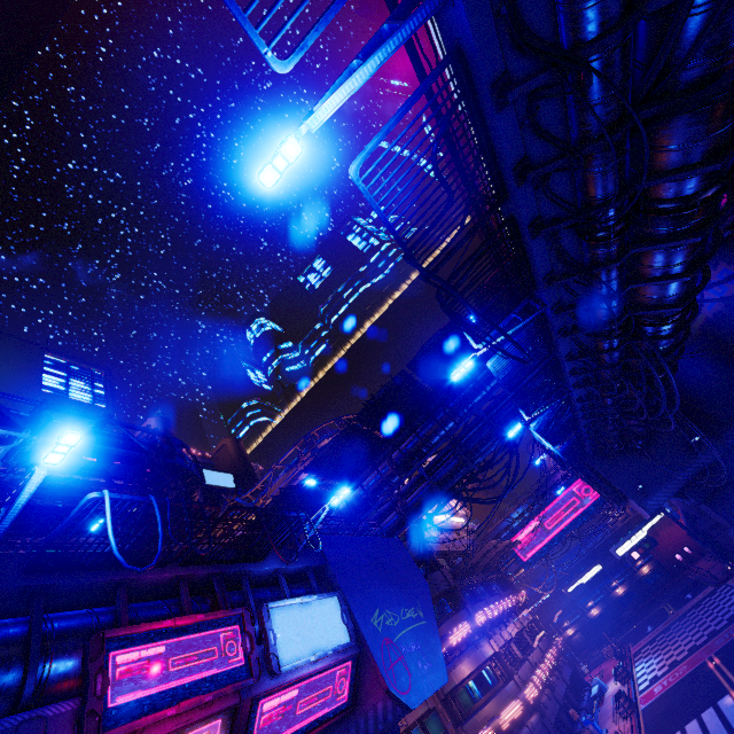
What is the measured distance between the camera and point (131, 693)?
660cm

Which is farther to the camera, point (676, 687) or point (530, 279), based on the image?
point (676, 687)

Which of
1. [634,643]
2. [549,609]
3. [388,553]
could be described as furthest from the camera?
[549,609]

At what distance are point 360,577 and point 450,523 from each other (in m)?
25.3

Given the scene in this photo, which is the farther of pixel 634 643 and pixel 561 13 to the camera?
pixel 634 643

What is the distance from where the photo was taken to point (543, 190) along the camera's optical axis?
7344 millimetres

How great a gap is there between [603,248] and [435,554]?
28.7m

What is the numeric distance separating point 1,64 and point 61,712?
5932 cm

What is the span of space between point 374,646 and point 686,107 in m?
15.4

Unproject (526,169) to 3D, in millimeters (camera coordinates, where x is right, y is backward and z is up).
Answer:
(2808, -6441, 3472)

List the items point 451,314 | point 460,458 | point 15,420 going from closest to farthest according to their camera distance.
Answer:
1. point 451,314
2. point 15,420
3. point 460,458

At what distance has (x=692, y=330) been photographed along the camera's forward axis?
96.4ft

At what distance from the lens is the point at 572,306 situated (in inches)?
400

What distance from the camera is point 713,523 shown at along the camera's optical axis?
36656 mm

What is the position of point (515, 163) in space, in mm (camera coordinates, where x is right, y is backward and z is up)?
(2613, -6457, 3582)

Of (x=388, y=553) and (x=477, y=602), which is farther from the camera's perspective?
(x=477, y=602)

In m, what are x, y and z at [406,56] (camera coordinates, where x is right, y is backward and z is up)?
(3.93, -36.44, 30.80)

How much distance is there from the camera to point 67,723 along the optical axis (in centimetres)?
598

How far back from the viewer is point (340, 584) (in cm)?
1337

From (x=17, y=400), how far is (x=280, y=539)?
42.7 ft

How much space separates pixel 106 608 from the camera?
7.97 m

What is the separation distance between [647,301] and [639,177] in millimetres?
4520

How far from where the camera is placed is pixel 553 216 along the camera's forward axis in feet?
26.3
